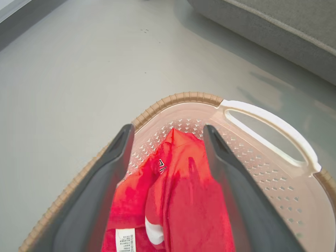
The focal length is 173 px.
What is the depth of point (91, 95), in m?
0.378
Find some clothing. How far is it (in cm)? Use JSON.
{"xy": [180, 196], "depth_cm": 21.5}
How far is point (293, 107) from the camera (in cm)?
36.0
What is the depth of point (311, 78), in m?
0.383
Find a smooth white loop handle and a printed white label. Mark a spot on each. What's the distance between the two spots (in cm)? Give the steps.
Smooth white loop handle: at (272, 122), depth ≈ 16.7 cm
Printed white label: at (125, 240), depth ≈ 22.9 cm
Gap across the image ≈ 22.5 cm
Depth gap = 22.9 − 16.7 = 6.2 cm
Total distance = √(gap across the image² + depth gap²) = √(22.5² + 6.2²) = 23.3 cm
